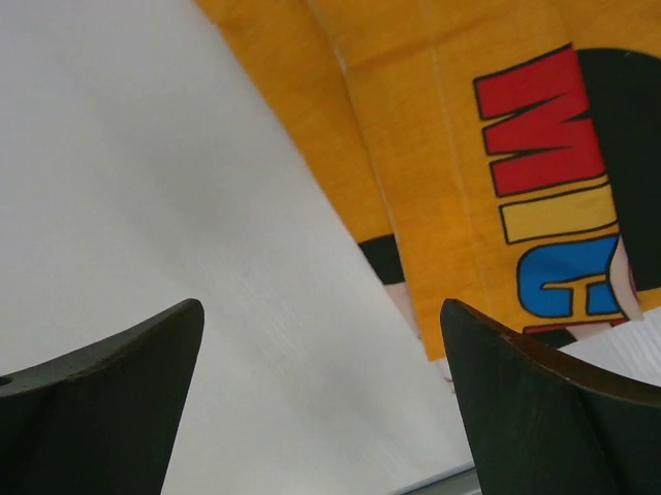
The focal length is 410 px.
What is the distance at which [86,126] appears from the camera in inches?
10.79

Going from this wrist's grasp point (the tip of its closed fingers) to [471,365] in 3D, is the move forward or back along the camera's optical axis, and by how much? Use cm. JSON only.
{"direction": "back", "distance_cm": 2.9}

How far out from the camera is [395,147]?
0.237 metres

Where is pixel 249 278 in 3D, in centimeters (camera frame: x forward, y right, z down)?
(30.0, -6.0, 2.1)

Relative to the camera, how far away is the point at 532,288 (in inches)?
10.42

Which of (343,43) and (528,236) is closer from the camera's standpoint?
(343,43)

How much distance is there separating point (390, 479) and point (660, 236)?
0.283 m

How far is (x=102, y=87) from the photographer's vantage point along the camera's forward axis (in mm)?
262

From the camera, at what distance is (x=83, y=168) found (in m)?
0.286

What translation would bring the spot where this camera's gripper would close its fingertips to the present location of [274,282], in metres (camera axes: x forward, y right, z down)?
(0.148, -0.038, 0.003)

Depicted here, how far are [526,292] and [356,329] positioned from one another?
12.0 centimetres

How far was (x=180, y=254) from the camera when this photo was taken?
0.986 feet

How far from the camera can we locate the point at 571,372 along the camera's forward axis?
0.083 m

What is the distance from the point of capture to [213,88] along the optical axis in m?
0.251

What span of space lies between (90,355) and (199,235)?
0.683 ft

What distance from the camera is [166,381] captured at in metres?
0.116

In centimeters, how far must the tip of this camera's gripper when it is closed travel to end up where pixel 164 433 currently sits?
6.4

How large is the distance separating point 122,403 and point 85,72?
0.830 feet

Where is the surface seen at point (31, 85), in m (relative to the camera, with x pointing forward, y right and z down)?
(0.269, -0.201, -0.112)

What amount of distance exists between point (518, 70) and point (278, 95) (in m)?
0.134

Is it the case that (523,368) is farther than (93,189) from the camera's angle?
No

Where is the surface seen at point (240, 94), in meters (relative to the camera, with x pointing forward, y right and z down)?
(0.250, -0.056, -0.097)

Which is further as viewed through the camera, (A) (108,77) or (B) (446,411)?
(B) (446,411)

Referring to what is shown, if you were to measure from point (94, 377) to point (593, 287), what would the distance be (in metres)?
0.281

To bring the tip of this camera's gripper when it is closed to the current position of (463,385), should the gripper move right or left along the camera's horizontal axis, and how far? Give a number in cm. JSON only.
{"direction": "right", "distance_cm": 4.6}

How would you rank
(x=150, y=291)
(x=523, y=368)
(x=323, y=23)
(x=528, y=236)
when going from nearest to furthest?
1. (x=523, y=368)
2. (x=323, y=23)
3. (x=528, y=236)
4. (x=150, y=291)

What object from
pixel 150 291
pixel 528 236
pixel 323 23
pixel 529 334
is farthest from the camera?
pixel 150 291
